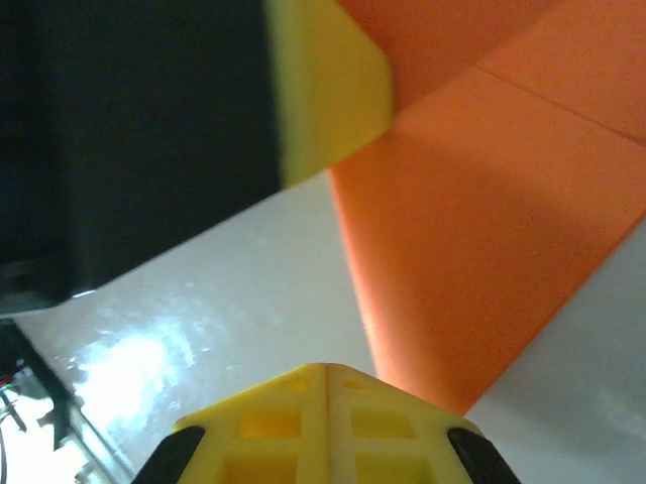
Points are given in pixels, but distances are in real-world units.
Straight-line distance, point <503, 91> to point <396, 40>: 1.0 in.
The z-distance from the camera to point <503, 91> is 3.1 in.
In this image, the depth of point <538, 136> is roughly 3.0 in.
